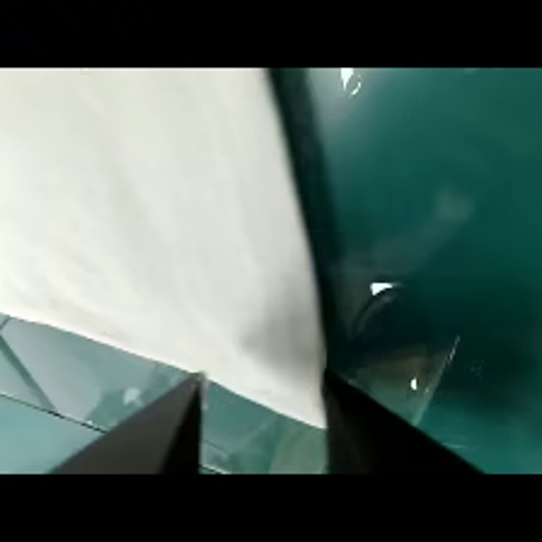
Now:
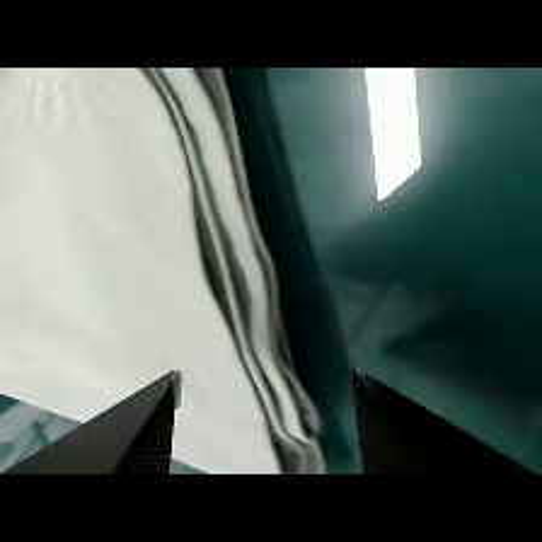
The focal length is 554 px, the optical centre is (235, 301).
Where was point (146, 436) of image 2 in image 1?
on the gripper
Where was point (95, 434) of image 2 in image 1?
on the gripper
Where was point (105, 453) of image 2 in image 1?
on the gripper
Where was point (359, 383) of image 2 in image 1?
on the gripper
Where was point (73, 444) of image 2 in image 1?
on the gripper
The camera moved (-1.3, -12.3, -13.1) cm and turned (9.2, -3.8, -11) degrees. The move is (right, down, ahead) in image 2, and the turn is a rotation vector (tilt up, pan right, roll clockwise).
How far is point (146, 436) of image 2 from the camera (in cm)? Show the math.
Same point in image 1: it moves with the camera, so can't triangulate
Estimated depth ~ 13.6 cm
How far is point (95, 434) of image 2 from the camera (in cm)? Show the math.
Same point in image 1: it moves with the camera, so can't triangulate
Estimated depth ~ 12.2 cm
